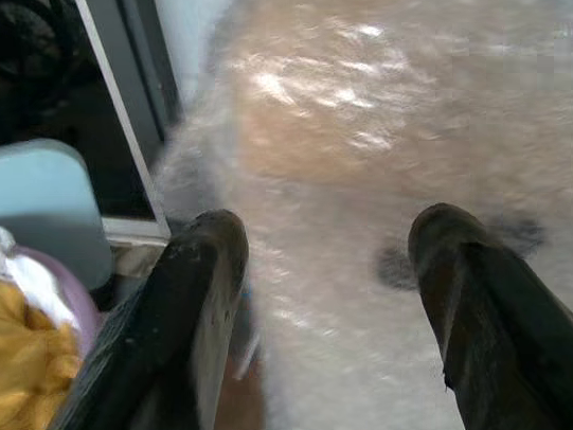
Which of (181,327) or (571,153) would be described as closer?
(181,327)

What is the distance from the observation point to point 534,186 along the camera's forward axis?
122 millimetres

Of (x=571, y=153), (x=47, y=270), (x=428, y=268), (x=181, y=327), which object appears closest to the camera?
(x=181, y=327)

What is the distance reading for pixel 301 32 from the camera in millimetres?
120

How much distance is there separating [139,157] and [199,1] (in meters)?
0.323

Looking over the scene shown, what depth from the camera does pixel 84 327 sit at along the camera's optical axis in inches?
13.39

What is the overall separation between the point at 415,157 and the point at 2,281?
1.215 ft

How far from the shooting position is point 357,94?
0.121 meters

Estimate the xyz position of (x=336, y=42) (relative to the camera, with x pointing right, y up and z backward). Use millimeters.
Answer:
(14, 47, -117)

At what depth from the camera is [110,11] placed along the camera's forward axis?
2.153 feet

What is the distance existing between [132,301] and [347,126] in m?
0.083

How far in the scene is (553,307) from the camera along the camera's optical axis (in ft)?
0.206

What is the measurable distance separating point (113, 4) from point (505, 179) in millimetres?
693

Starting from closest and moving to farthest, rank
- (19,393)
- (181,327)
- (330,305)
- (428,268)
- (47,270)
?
(181,327)
(428,268)
(330,305)
(19,393)
(47,270)

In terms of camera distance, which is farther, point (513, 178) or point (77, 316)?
point (77, 316)

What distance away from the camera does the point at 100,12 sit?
2.126 feet

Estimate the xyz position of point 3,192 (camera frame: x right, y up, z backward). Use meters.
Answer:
(-0.270, 0.022, -0.419)

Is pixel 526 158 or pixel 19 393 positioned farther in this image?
pixel 19 393

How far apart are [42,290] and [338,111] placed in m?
0.334

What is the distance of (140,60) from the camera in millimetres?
733

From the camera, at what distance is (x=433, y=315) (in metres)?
0.090

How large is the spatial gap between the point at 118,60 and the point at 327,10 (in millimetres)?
689

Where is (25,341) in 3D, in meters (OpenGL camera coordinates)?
(-0.189, -0.092, -0.321)
